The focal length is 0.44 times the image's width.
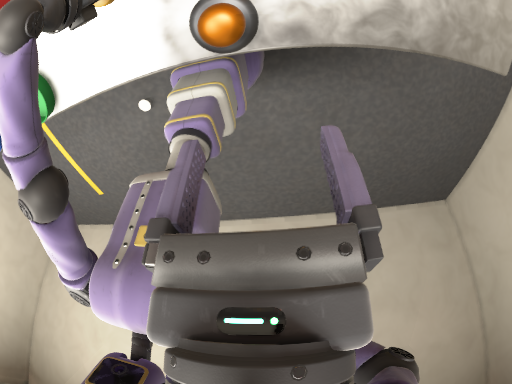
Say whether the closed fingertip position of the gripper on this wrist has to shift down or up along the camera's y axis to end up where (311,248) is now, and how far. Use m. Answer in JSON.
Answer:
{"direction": "down", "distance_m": 0.046}

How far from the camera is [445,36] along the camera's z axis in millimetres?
262

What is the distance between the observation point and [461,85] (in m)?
1.046

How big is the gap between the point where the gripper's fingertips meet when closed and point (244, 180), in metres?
1.871

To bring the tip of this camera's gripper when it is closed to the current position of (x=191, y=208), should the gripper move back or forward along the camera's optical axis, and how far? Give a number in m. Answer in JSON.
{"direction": "back", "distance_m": 0.018}

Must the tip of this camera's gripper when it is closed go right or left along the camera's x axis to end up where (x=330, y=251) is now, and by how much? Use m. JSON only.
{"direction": "right", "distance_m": 0.020}

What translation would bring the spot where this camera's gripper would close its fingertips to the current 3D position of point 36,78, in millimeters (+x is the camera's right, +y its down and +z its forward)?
(-245, -97, 15)

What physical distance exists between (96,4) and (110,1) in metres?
0.025

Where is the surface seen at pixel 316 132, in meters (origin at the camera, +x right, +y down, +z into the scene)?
(0.434, -0.427, 1.548)

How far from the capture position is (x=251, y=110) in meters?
1.415

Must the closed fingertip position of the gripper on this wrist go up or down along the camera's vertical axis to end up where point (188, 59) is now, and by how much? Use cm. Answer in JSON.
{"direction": "up", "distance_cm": 21.8}

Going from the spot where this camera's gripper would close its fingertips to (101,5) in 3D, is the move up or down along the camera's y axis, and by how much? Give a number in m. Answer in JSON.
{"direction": "up", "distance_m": 0.263}

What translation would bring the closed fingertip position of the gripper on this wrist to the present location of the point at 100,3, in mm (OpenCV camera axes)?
(-244, -264, 76)

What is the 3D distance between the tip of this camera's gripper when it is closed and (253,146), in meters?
1.576

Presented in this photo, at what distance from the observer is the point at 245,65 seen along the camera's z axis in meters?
0.931

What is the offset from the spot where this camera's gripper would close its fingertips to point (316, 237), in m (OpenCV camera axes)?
(0.017, 0.043, -0.059)

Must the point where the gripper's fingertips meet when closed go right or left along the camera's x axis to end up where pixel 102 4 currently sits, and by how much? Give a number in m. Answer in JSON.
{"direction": "left", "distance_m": 0.241}

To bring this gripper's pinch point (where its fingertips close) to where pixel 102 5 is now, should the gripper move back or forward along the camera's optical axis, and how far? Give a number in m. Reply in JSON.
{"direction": "forward", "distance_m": 0.081}
